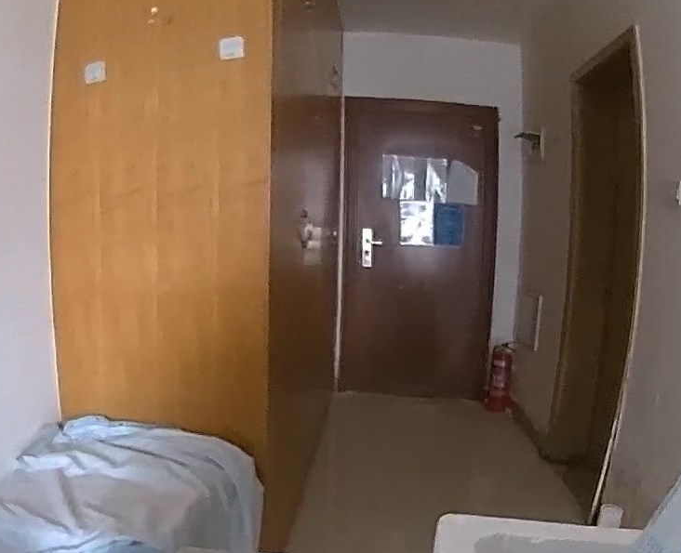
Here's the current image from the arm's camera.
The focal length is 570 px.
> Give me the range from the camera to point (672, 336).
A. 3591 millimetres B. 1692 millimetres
B. 1692 millimetres
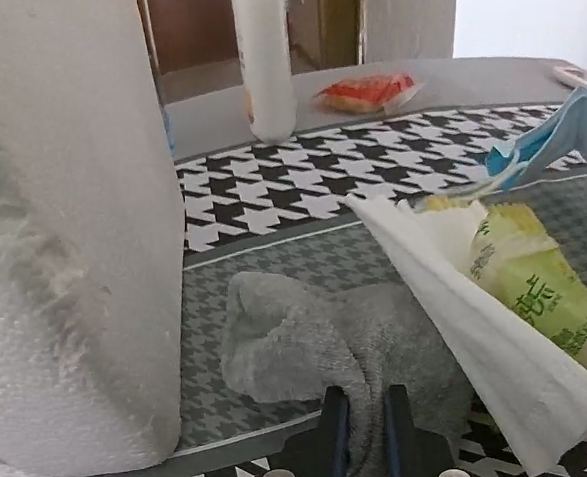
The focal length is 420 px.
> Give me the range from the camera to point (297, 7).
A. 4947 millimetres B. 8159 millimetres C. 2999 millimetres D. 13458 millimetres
C. 2999 millimetres
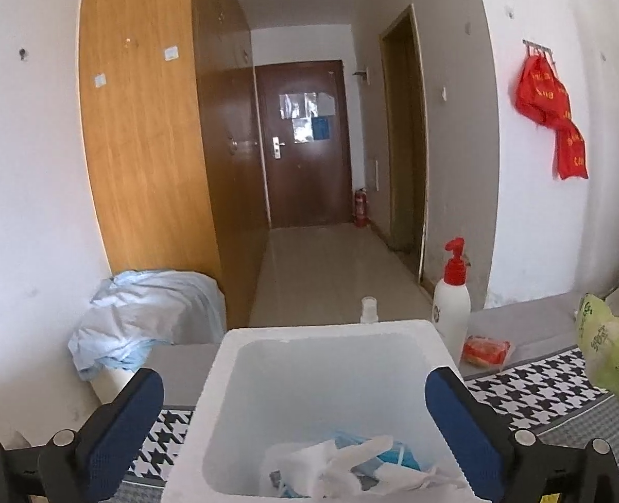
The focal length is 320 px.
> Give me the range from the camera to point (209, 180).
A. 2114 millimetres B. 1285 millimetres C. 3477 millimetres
B. 1285 millimetres
